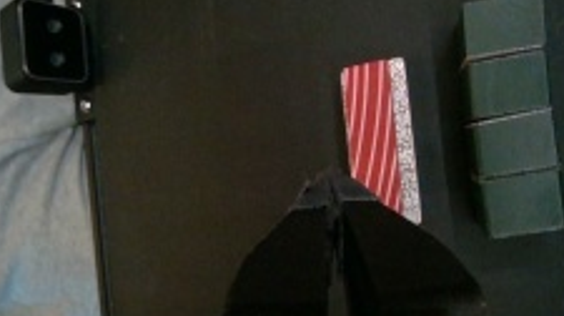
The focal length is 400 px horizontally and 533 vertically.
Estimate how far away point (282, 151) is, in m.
0.25
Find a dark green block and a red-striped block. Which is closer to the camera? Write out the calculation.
Dark green block: at (512, 84), depth: about 18.9 cm
Red-striped block: at (377, 94), depth: about 21.8 cm
Depths: 18.9 < 21.8
Closer to the camera: dark green block
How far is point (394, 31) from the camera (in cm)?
23.6
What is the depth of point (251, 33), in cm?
25.8
